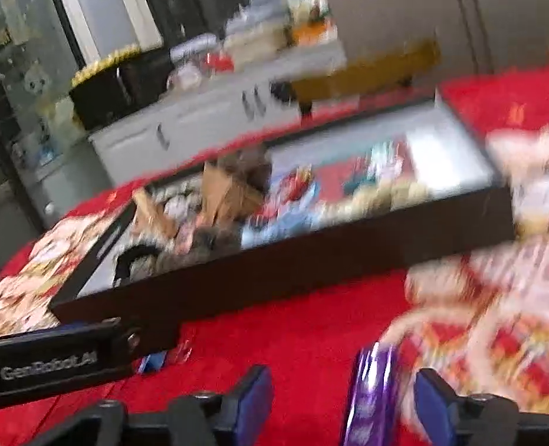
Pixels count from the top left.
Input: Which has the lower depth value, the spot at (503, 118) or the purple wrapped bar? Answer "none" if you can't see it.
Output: purple wrapped bar
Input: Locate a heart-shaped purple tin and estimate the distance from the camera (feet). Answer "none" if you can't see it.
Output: none
